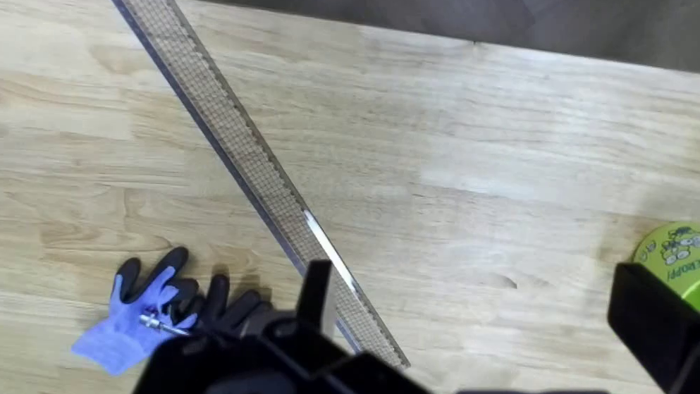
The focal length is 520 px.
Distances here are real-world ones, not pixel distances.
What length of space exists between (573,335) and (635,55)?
0.832 metres

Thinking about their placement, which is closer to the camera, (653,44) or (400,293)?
(400,293)

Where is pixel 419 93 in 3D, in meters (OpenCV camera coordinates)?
(0.063, -0.094, 0.473)

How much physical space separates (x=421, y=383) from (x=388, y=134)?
306mm

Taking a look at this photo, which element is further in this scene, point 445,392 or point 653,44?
point 653,44

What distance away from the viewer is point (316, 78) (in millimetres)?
480

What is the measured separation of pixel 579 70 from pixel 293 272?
13.60 inches

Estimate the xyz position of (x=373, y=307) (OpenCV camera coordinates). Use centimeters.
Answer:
(2.6, 12.3, 56.8)

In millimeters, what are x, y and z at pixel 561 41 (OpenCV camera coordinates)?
(467, -342, 1132)

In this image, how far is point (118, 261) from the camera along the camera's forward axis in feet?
1.919

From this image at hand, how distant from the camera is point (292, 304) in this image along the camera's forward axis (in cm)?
58.0

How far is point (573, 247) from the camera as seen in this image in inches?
20.16

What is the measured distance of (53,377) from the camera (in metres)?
0.669

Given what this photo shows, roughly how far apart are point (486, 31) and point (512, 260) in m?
0.765

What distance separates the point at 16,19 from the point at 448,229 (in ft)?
1.468

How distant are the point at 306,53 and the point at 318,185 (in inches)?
5.00

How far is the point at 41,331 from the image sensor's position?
25.18 inches

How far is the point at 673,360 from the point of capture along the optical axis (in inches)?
4.82

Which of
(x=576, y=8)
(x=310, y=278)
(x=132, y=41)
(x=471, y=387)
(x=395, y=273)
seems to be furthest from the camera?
(x=576, y=8)

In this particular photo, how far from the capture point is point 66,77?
51.1cm

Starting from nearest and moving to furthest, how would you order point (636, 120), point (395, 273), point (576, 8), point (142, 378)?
point (142, 378)
point (636, 120)
point (395, 273)
point (576, 8)

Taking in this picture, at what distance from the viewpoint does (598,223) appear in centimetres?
49.9
